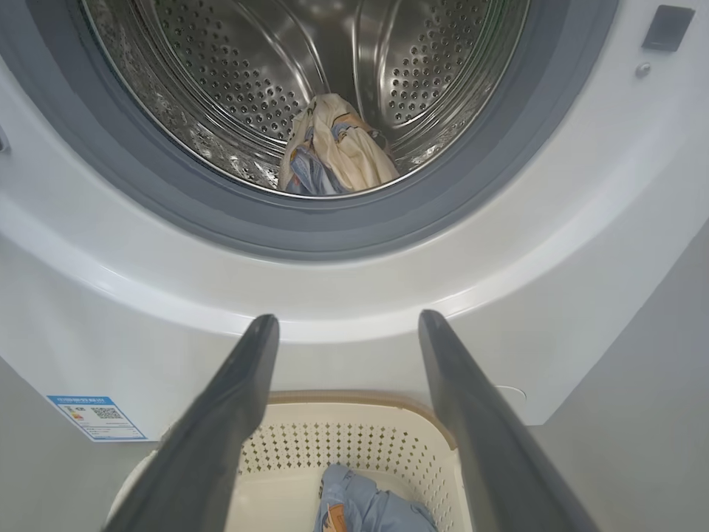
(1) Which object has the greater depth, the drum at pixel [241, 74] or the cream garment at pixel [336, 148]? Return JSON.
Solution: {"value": "drum"}
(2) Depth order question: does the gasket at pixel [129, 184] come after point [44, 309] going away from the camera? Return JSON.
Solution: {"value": false}
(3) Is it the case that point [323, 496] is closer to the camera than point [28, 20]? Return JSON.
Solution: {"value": false}
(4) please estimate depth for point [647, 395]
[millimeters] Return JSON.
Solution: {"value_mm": 528}
